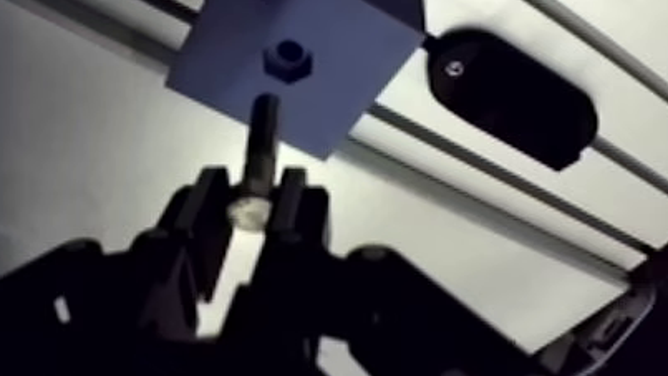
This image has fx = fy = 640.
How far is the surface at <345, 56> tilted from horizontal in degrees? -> 2 degrees
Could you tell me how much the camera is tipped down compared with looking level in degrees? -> 47 degrees
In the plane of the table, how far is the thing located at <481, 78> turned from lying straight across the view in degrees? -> 17 degrees
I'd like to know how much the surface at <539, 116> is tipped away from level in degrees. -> 61 degrees
